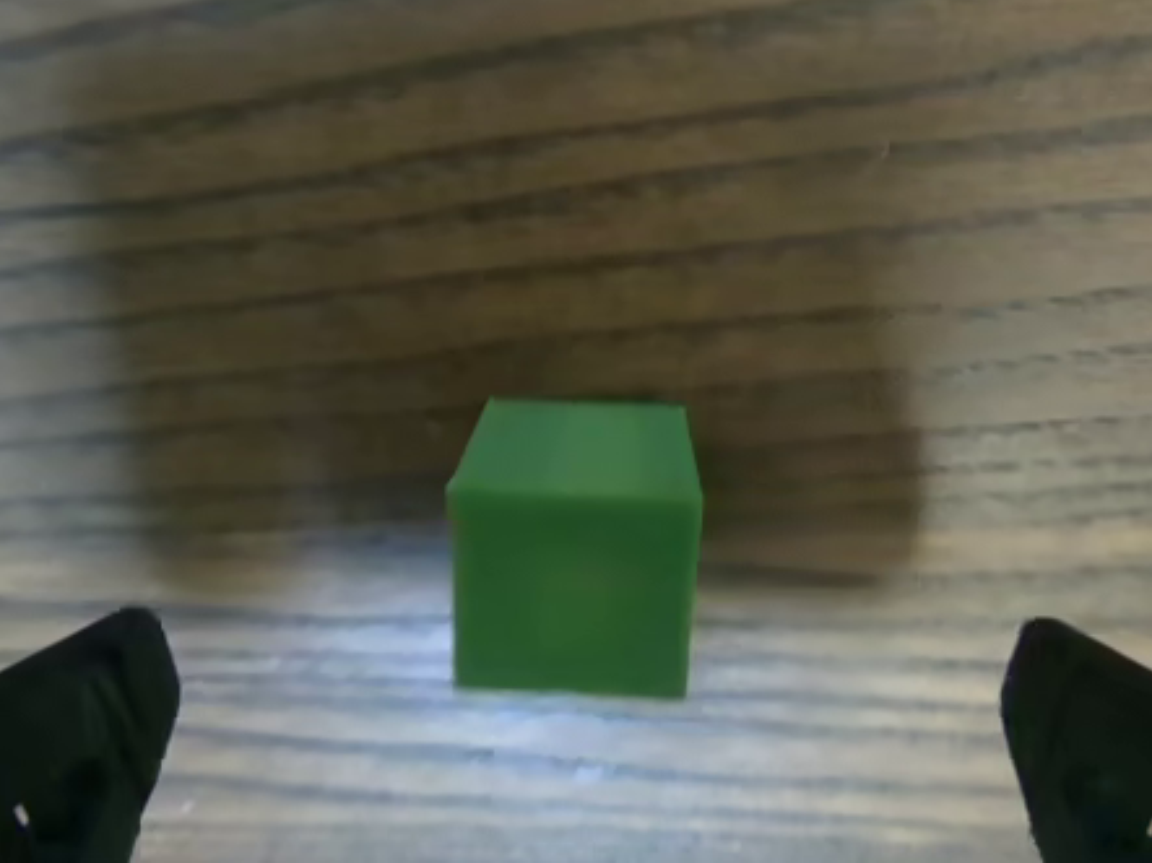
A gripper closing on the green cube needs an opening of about 1 inch.
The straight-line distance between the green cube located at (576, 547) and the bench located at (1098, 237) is 3 inches.
